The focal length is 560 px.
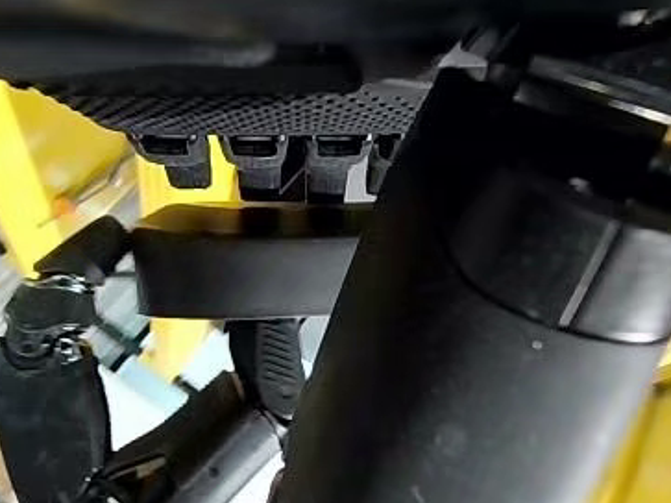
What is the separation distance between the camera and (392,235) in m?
0.070

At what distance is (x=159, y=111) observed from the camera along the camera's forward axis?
0.095 metres

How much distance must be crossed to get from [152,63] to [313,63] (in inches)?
0.77

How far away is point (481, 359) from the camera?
0.219 feet

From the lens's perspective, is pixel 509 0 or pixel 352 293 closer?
pixel 509 0

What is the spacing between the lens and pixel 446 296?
6.7 centimetres

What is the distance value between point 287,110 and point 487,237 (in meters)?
0.045

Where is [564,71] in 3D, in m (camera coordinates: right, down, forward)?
(0.023, -0.018, 0.058)

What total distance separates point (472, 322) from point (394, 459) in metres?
0.021

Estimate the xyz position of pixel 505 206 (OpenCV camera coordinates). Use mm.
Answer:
(18, -5, 62)

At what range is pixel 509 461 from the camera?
7.0 centimetres

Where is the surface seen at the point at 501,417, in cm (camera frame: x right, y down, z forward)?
(2.0, 2.0, 6.8)

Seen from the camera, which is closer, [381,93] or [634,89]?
[634,89]

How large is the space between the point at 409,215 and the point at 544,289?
0.017 metres

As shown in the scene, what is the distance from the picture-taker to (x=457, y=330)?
0.067m

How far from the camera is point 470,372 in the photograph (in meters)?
0.067

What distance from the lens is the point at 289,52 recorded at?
6.5cm

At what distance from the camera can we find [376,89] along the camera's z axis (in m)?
0.089
